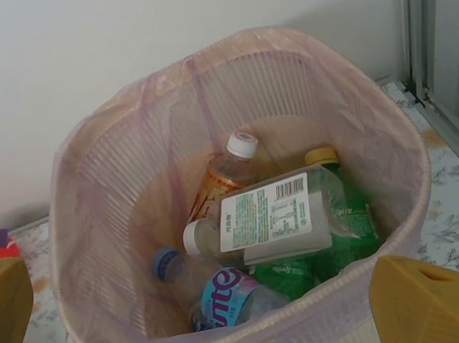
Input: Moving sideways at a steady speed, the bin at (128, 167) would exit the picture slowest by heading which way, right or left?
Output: Right
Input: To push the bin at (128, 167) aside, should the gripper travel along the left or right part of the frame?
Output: Left
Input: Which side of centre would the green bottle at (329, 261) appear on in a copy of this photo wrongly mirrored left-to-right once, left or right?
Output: Left
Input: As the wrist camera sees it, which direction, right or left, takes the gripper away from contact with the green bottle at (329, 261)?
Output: Left
